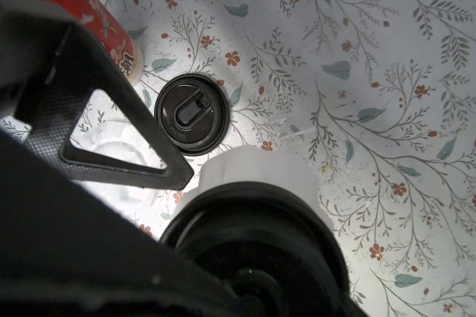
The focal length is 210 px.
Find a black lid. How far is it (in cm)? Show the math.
Pixel: (193, 107)
Endpoints: (170, 80), (218, 144)
Apparent size = √((218 - 170)² + (144 - 80)²) = 80 px
Actual size ≈ 8.5 cm
Depth = focal length × actual size / apparent size = 210 × 8.5 / 80 = 22.3 cm
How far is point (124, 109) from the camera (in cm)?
9.4
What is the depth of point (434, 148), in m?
0.242
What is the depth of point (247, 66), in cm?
24.3
